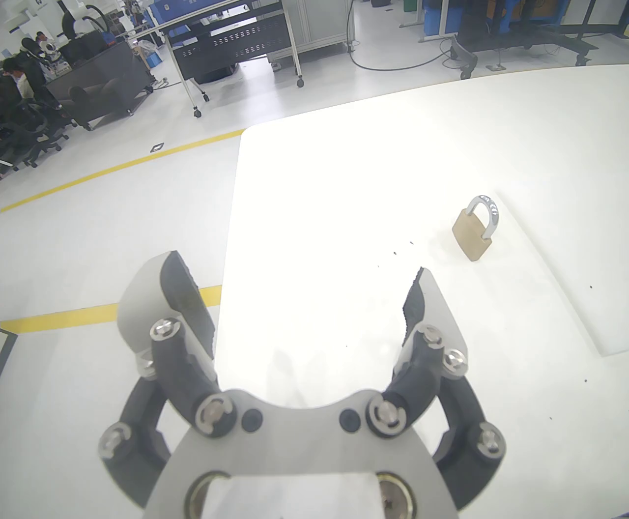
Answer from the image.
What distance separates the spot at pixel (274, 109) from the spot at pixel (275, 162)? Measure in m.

1.960 meters

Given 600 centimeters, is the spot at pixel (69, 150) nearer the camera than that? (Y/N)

Y

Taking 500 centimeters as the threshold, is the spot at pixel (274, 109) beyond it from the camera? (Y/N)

N

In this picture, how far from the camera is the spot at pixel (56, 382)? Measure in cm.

95.0 centimeters

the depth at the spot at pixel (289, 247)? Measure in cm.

29.3 centimeters

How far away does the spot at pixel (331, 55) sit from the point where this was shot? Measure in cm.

242.9 centimeters

